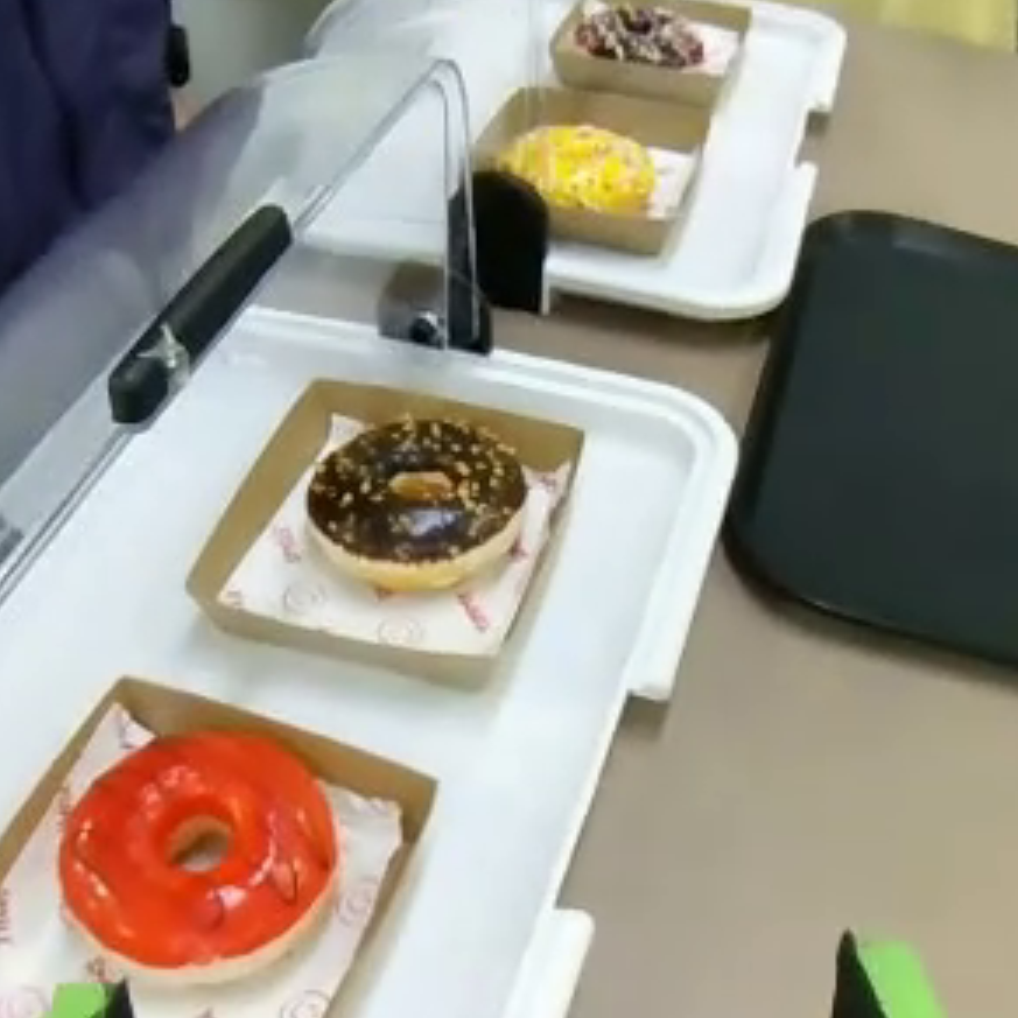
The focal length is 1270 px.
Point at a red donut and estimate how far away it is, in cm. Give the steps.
Pixel: (236, 792)
Endpoints: (61, 855), (334, 855)
Size in the image = 334 − 61 = 273 px
Physical size ≈ 9.3 cm
Depth = focal length × physical size ÷ size in the image = 1270 × 9.3 ÷ 273 = 43.3 cm
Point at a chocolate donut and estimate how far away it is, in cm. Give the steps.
Pixel: (414, 505)
Endpoints: (309, 505), (522, 505)
Size in the image = 522 − 309 = 213 px
Physical size ≈ 9.1 cm
Depth = focal length × physical size ÷ size in the image = 1270 × 9.1 ÷ 213 = 54.3 cm
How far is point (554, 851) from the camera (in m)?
0.449
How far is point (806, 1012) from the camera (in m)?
0.405
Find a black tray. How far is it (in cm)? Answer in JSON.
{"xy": [991, 470], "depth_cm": 58.2}
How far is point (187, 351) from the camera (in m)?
0.324
